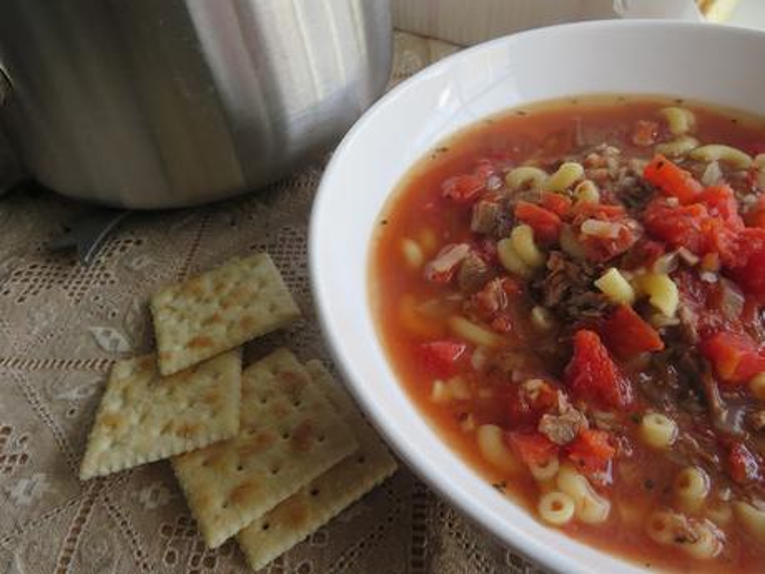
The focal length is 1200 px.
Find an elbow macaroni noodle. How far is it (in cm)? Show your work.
Location: (722, 155)
Edge pixels: (690, 152), (750, 160)
Size in the image = sqrt((750 - 690)^2 + (160 - 152)^2) = 61 px
Real size ≈ 2.0 cm
Distance from the camera = focal length * real size / size in the image = 1200 * 2.0 / 61 = 39.3 cm
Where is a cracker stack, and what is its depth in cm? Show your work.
Location: (236, 416)
Edge pixels: (150, 303), (326, 519)
Size in the image = sqrt((326 - 150)^2 + (519 - 303)^2) = 279 px
Real size ≈ 8.5 cm
Distance from the camera = focal length * real size / size in the image = 1200 * 8.5 / 279 = 36.6 cm
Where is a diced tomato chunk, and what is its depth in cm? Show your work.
Location: (596, 373)
Edge pixels: (574, 335), (621, 406)
Size in the image = sqrt((621 - 574)^2 + (406 - 335)^2) = 85 px
Real size ≈ 2.4 cm
Distance from the camera = focal length * real size / size in the image = 1200 * 2.4 / 85 = 33.9 cm
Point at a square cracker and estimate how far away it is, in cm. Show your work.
Location: (321, 488)
Edge pixels: (255, 569), (366, 423)
Size in the image = sqrt((366 - 255)^2 + (569 - 423)^2) = 183 px
Real size ≈ 5.4 cm
Distance from the camera = focal length * real size / size in the image = 1200 * 5.4 / 183 = 35.4 cm
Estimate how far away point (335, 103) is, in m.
0.425
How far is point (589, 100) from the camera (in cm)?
43.5
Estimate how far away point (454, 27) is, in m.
0.538
